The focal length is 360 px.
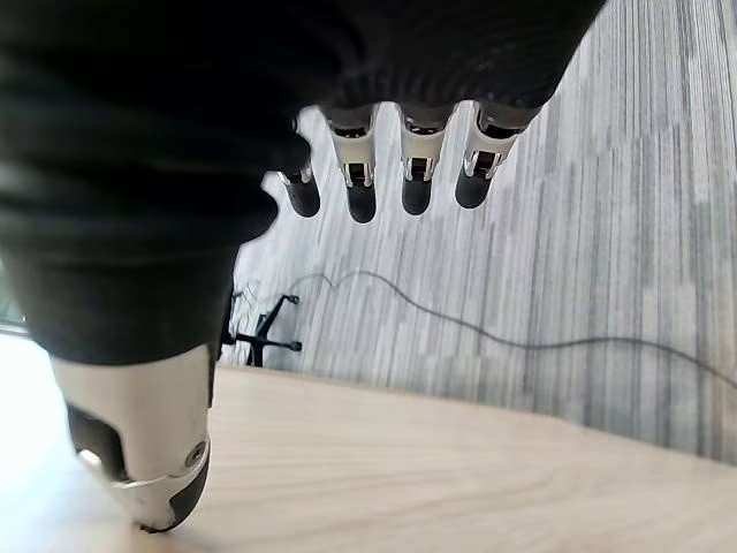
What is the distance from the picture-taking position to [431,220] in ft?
3.721

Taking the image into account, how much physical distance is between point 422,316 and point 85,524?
979 millimetres

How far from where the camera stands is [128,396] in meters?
0.064

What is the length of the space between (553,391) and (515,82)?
77.3 centimetres

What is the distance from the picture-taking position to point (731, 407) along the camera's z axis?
50.9 centimetres

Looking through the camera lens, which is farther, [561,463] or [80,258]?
[561,463]

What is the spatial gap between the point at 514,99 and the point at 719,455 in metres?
0.703

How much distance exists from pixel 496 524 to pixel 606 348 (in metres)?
0.679

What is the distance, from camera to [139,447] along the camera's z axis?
7.2cm

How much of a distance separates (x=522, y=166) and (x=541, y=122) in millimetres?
114

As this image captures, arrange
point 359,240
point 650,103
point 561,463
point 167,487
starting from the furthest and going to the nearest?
point 359,240
point 650,103
point 561,463
point 167,487

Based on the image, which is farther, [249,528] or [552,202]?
[552,202]

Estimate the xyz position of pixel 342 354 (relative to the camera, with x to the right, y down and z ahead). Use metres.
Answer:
(-0.027, 0.220, 1.326)

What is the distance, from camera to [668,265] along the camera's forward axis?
61.8 centimetres

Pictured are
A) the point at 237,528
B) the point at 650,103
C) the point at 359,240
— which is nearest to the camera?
the point at 237,528

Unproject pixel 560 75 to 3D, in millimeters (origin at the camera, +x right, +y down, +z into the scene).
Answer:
(43, -45, 76)

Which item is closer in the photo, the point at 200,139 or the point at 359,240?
the point at 200,139

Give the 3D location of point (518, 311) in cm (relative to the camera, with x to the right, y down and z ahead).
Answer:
(37.7, 3.9, 81.6)

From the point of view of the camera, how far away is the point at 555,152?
852mm

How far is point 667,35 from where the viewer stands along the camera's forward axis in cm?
72.6

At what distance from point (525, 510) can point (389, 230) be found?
3.974 feet

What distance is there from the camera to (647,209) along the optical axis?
26.28 inches

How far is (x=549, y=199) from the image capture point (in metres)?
0.831
